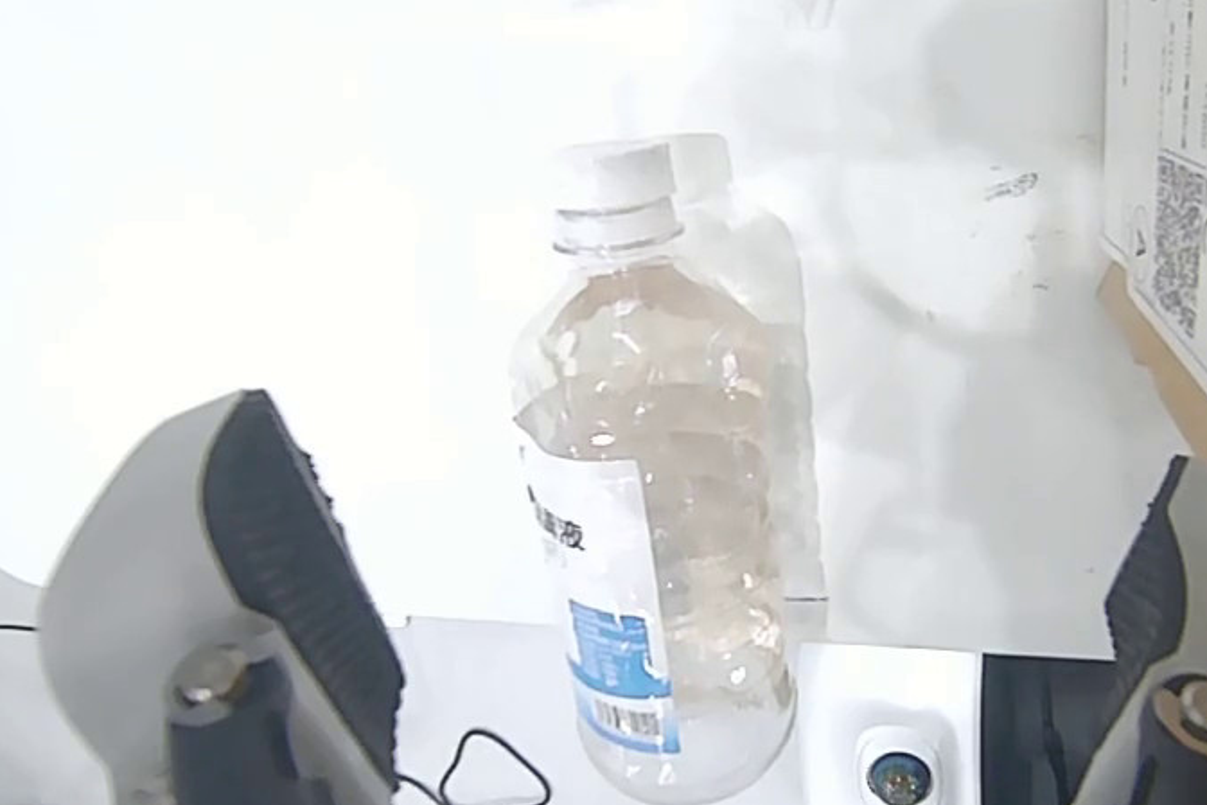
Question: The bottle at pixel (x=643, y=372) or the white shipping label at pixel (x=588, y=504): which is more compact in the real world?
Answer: the white shipping label

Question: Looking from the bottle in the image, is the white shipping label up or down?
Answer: down

